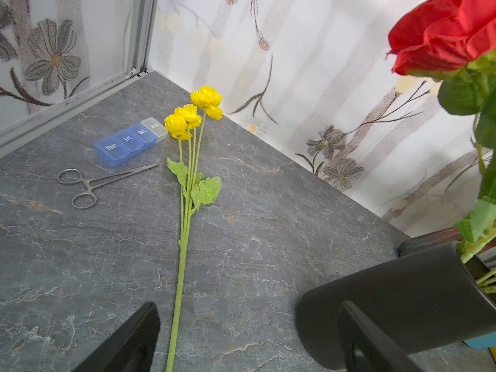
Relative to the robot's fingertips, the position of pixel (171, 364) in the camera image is lower.
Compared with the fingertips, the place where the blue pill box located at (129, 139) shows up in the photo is higher.
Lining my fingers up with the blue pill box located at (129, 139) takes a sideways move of 175 mm to the left.
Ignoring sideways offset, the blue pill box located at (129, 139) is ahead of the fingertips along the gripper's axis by 262 mm.
